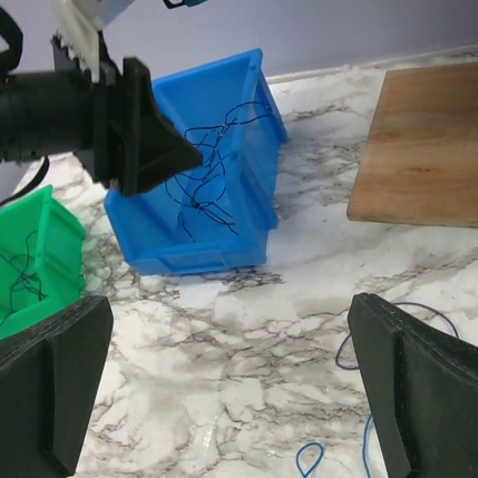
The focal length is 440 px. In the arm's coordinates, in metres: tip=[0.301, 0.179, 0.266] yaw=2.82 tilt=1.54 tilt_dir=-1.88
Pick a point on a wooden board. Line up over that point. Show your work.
Wooden board: at (456, 156)
Going straight down, the gripper lands at: (365, 461)
Offset right in the picture ≈ 0.140 m
Offset up in the picture ≈ 0.263 m
Picture right, in the arm's axes = (cos(yaw), sin(yaw)) = (cos(2.82), sin(2.82)) = (-0.949, 0.316)
Picture up, in the arm's axes = (-sin(yaw), cos(yaw)) = (-0.316, -0.949)
Move = offset right × picture right + offset up × picture up = 0.140 × (-0.949, 0.316) + 0.263 × (-0.316, -0.949) = (-0.216, -0.205) m
Target = tip + move = (0.301, 0.179) + (-0.216, -0.205) = (0.085, -0.026) m
Length of the move = √((-0.216)² + (-0.205)²) = 0.298 m
Lined up to begin with (within 0.02 m)? 0.298 ≥ 0.02, so no
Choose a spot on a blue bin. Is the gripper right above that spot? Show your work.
Blue bin: at (207, 218)
Going straight down, the gripper lands at: (365, 461)
Offset right in the picture ≈ -0.139 m
Offset up in the picture ≈ 0.281 m
Picture right, in the arm's axes = (cos(yaw), sin(yaw)) = (cos(2.82), sin(2.82)) = (-0.949, 0.316)
Picture up, in the arm's axes = (-sin(yaw), cos(yaw)) = (-0.316, -0.949)
Move = offset right × picture right + offset up × picture up = -0.139 × (-0.949, 0.316) + 0.281 × (-0.316, -0.949) = (0.043, -0.311) m
Target = tip + move = (0.301, 0.179) + (0.043, -0.311) = (0.344, -0.132) m
Length of the move = √(0.043² + (-0.311)²) = 0.314 m
Lined up (within 0.02 m)? 0.314 ≥ 0.02, so no
